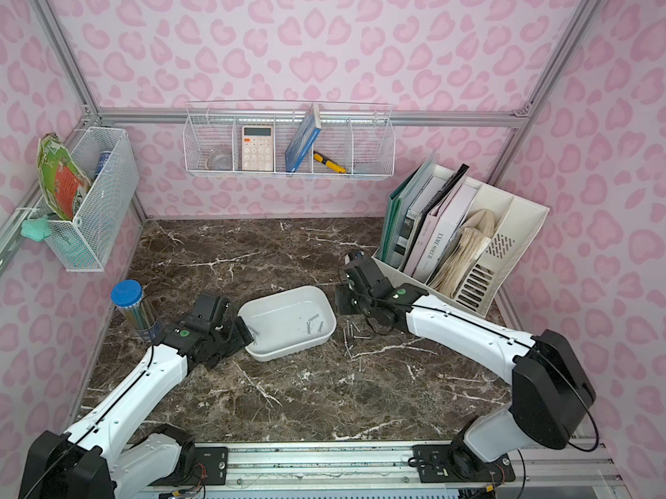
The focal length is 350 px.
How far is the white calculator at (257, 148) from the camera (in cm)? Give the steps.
Edges: (257, 125), (257, 171)
Physical size ~ 12.8 cm
Size in pixels = 171 - 125 = 46 px
Depth = focal length * physical size / size in pixels = 350 * 12.8 / 46 = 97.4 cm
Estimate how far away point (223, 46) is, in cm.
85.2
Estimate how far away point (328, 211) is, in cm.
126.6
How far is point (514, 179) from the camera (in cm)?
106.6
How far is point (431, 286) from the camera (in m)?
0.938
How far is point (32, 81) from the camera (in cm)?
75.6
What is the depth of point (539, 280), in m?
0.967
